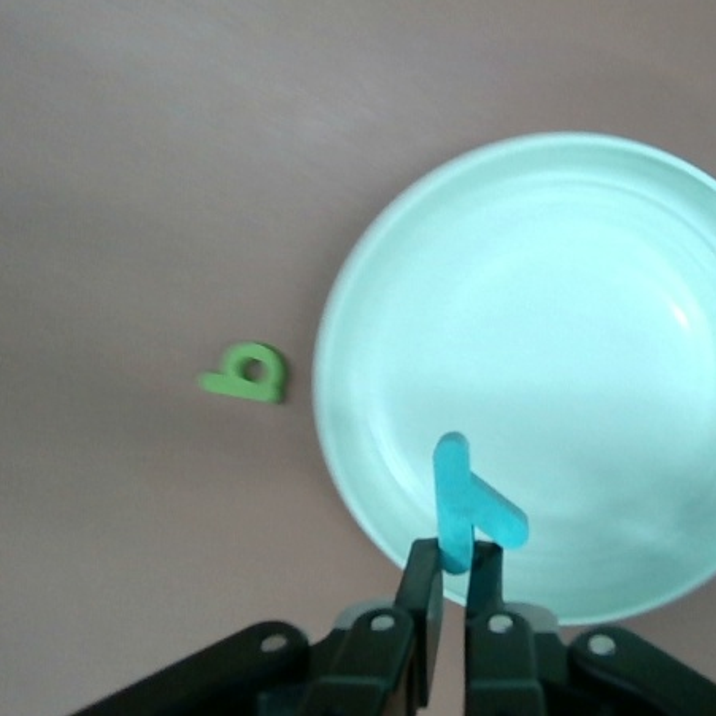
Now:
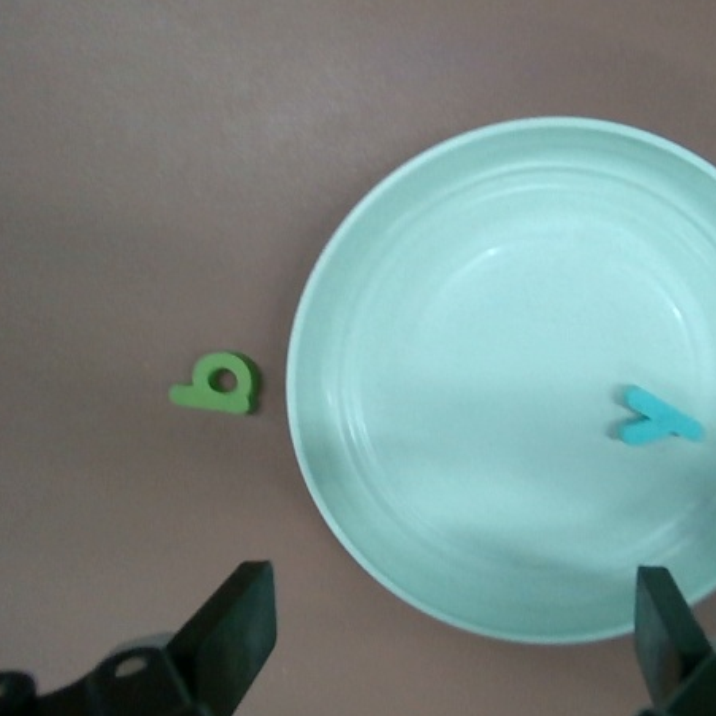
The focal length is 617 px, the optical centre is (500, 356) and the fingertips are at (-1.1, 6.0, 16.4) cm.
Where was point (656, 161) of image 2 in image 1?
[668, 177]
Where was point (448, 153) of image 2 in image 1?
[478, 163]
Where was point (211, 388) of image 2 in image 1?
[241, 376]
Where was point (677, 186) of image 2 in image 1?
[686, 201]
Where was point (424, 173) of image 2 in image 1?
[454, 181]
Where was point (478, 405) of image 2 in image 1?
[493, 401]
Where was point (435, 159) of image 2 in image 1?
[465, 168]
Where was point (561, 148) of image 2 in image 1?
[581, 162]
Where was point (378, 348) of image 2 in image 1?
[402, 343]
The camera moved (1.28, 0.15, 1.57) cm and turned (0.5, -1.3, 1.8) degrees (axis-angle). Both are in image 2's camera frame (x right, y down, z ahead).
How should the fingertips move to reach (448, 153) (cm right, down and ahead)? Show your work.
Same point in image 1: (478, 163)
Lens distortion: small
With the camera's turn undone = (478, 163) rotated by (-0.5, 1.3, -1.8) degrees = (486, 170)
Shift in x = 486 - 448 = 38 px
Pixels from centre = 486 - 500 = -14 px
Depth = (focal length * move right - pixels from centre * move ahead) / shift = (617 * 1.28 - (-14) * 1.57) / 38 = (789.76 - (-21.98)) / 38 = 811.74 / 38 = 21.4 cm
Right of the camera = (x - centre x) * depth / focal length = (448 - 500) * 21.4 / 617 = -1.8 cm
Down from the camera = (y - centre y) * depth / focal length = (153 - 356) * 21.4 / 617 = -7.0 cm
From the fingertips = (right, down, depth) - fingertips = (-1.8, -7.0, 21.4) - (-1.1, 6.0, 16.4) = (-0.7, -13.0, 5.0) cm
If I closed now, would that point be between the fingertips? no
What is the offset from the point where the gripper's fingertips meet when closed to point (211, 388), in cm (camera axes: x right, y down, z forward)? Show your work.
Same point in image 1: (241, 376)
Lens distortion: small
With the camera's turn undone = (241, 376) rotated by (-0.5, 1.3, -1.8) degrees = (258, 389)
Shift in x = 258 - 211 = 47 px
Pixels from centre = 258 - 500 = -242 px
Depth = (focal length * move right - pixels from centre * move ahead) / shift = (617 * 1.28 - (-242) * 1.57) / 47 = (789.76 - (-379.94)) / 47 = 1169.7 / 47 = 24.9 cm
Right of the camera = (x - centre x) * depth / focal length = (211 - 500) * 24.9 / 617 = -11.7 cm
Down from the camera = (y - centre y) * depth / focal length = (388 - 356) * 24.9 / 617 = 1.3 cm
From the fingertips = (right, down, depth) - fingertips = (-11.7, 1.3, 24.9) - (-1.1, 6.0, 16.4) = (-10.6, -4.7, 8.5) cm
If I closed now, would that point be between the fingertips? no
